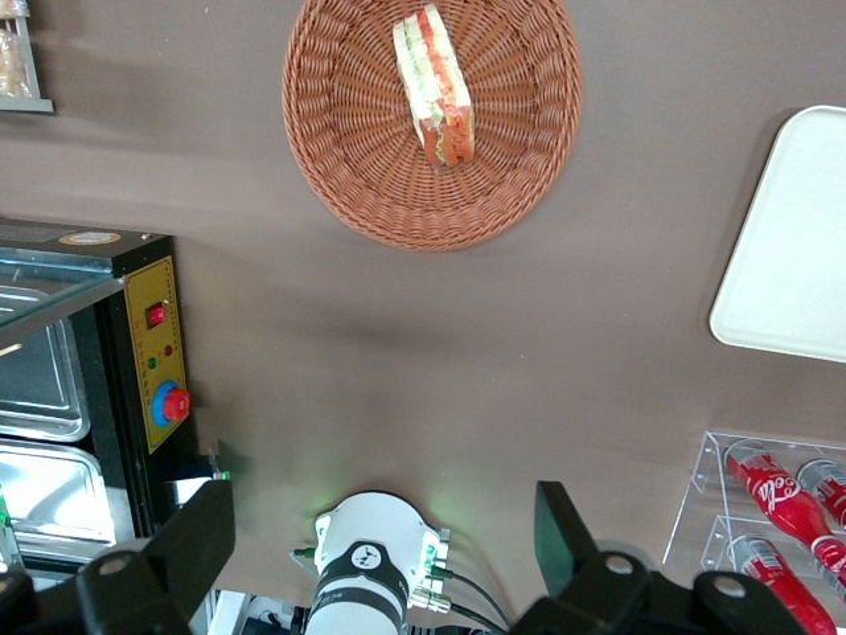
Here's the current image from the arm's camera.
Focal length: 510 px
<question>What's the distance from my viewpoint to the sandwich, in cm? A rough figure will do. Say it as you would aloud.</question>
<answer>forty-four centimetres</answer>
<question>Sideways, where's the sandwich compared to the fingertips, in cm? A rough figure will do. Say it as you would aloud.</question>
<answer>two centimetres right</answer>
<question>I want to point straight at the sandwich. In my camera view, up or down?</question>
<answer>up</answer>
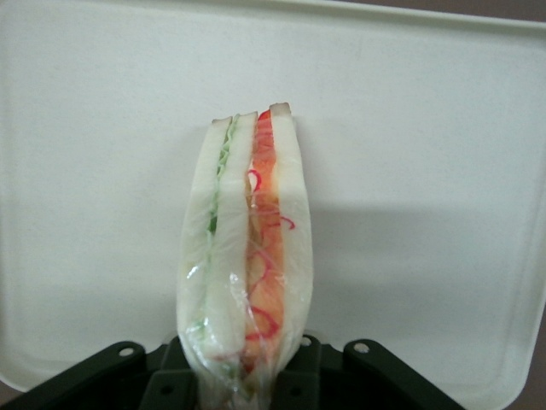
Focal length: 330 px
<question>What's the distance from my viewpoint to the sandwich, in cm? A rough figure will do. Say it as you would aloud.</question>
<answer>eleven centimetres</answer>
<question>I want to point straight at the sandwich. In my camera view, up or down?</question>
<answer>up</answer>
